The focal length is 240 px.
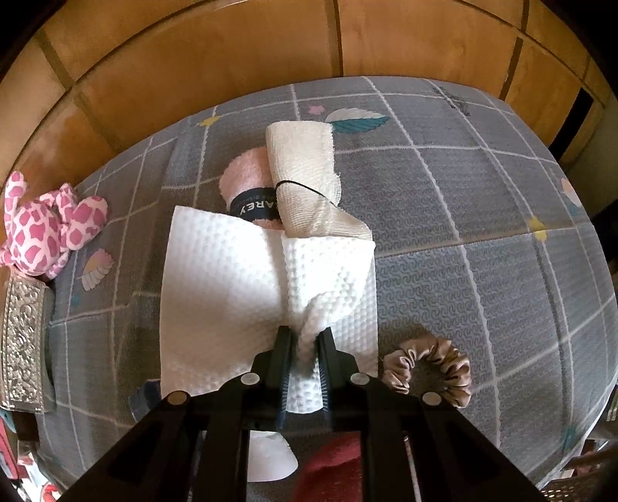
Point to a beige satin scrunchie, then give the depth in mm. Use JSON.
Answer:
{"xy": [428, 367], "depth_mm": 127}

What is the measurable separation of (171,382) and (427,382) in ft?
0.509

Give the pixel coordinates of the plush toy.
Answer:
[42,228]

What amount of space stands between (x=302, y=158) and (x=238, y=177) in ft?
0.156

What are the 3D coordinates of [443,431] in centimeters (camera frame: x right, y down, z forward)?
(4.1, 4.7, 4.9)

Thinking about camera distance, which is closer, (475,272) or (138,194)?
(475,272)

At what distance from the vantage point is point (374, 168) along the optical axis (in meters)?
0.190

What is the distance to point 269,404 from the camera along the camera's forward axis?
0.070 meters

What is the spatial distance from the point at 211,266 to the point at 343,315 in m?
0.073

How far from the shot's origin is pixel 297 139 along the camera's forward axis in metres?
0.150

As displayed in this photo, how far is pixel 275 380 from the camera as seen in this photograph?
7.9 cm

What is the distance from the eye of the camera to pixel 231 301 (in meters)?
0.119

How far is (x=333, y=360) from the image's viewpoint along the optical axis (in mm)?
91

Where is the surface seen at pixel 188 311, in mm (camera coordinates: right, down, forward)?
(-63, 22, 117)

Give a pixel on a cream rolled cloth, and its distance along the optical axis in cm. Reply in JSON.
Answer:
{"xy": [305, 170], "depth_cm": 14.2}

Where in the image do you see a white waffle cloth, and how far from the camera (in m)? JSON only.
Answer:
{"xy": [231, 278], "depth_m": 0.119}

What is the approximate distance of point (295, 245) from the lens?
0.385ft

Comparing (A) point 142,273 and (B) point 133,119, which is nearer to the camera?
(A) point 142,273

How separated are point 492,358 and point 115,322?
31.1cm

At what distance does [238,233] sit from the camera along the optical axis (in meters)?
0.121

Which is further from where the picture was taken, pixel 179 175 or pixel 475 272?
pixel 179 175

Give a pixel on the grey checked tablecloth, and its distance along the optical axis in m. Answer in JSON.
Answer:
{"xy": [463, 231], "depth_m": 0.158}

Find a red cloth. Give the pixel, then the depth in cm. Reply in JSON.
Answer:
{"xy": [332, 463], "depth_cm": 9.5}
